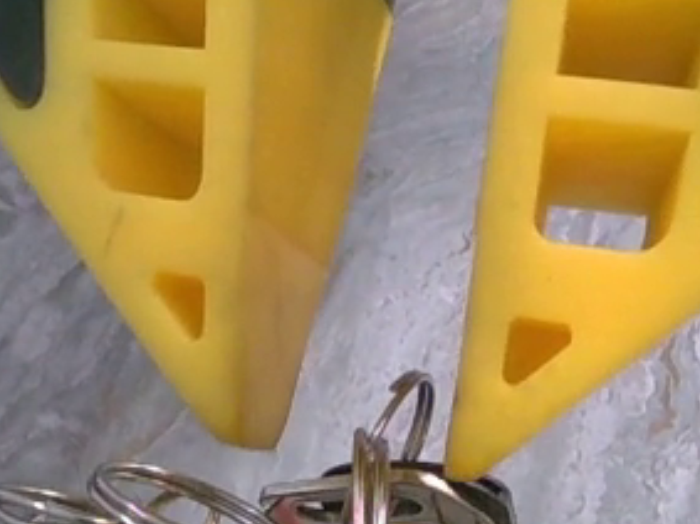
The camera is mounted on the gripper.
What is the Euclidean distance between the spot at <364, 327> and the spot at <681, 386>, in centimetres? 9.8
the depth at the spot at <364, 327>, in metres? 0.314
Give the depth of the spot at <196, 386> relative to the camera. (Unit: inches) 3.4
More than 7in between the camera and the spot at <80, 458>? Yes
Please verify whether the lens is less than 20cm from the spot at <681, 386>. No
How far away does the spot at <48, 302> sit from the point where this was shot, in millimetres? 339
